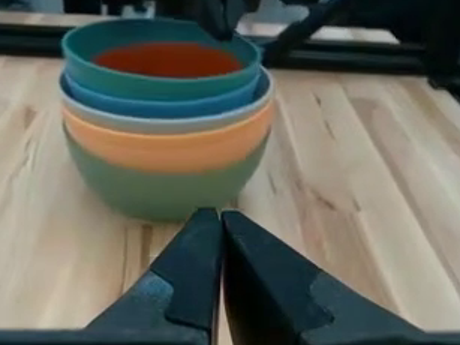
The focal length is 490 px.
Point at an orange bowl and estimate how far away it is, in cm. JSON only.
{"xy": [201, 150], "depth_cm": 33.0}
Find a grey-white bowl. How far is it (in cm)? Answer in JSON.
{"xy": [132, 125], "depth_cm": 31.8}
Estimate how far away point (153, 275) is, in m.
0.072
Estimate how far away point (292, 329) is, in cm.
6.1
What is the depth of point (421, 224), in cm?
40.5
